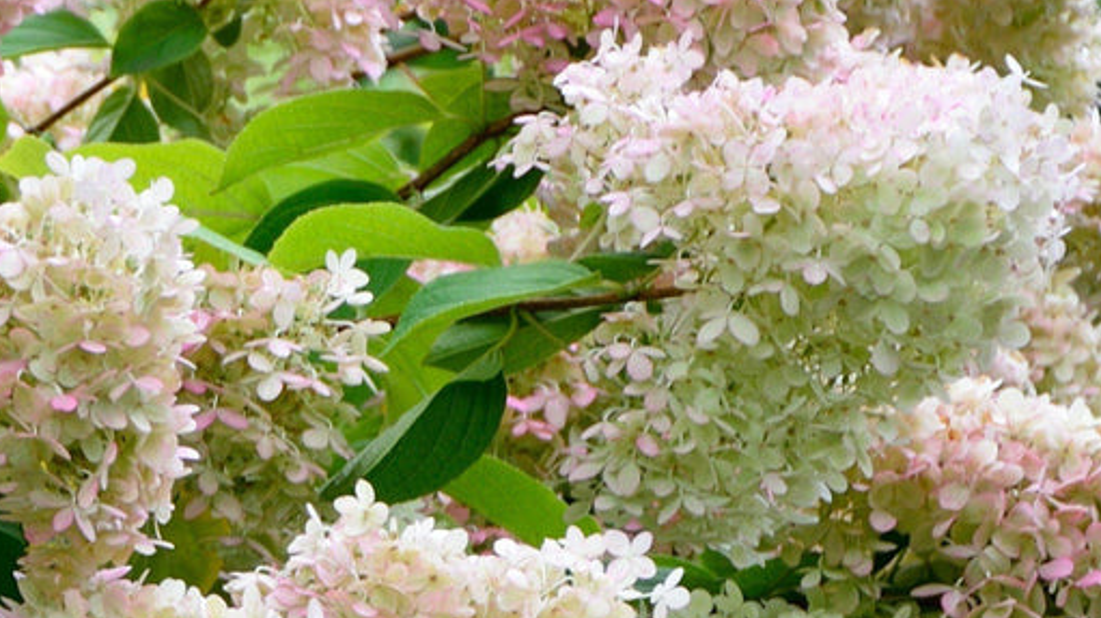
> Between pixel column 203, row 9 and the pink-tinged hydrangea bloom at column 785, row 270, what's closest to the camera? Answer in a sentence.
The nearer one is the pink-tinged hydrangea bloom at column 785, row 270.
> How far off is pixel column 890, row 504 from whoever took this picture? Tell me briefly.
Roughly 160 cm from the viewpoint.
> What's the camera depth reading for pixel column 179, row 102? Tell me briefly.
Looks like 183 cm.
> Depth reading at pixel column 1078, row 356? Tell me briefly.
Maybe 176 cm.
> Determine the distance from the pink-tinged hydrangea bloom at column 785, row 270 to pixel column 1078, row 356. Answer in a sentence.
My estimate is 33 cm.
